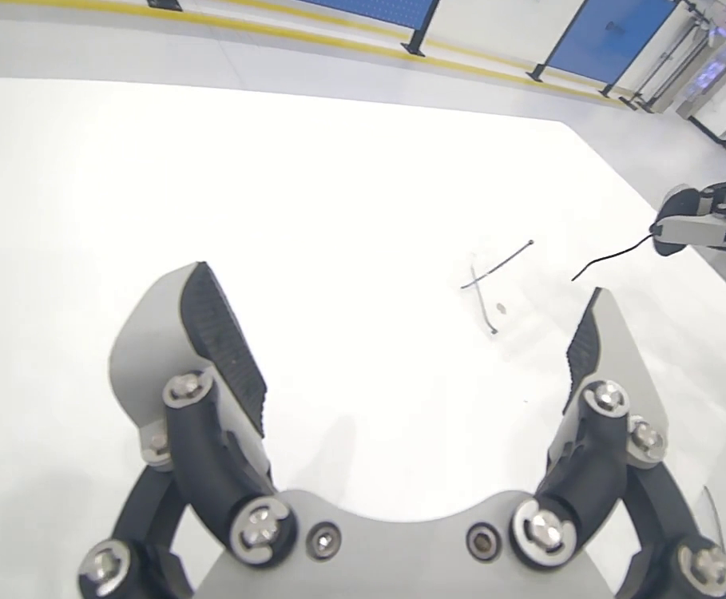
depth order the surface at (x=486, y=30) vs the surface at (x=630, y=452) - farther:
the surface at (x=486, y=30)
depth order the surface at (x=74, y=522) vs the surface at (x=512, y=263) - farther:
the surface at (x=512, y=263)
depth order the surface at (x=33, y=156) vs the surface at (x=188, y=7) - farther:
the surface at (x=188, y=7)
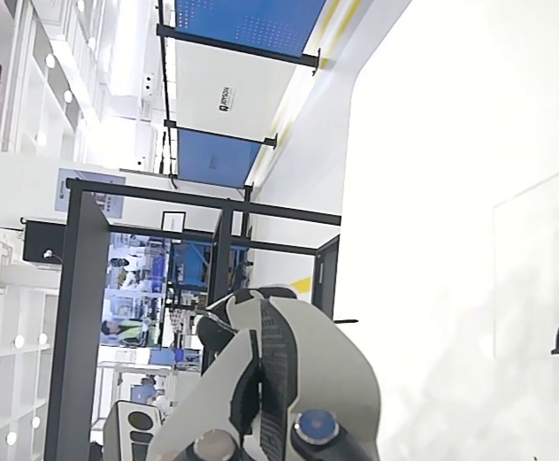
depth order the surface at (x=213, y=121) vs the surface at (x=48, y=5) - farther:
the surface at (x=48, y=5)
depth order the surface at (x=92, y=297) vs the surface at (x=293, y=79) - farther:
the surface at (x=293, y=79)
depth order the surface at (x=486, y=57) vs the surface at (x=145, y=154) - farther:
the surface at (x=145, y=154)
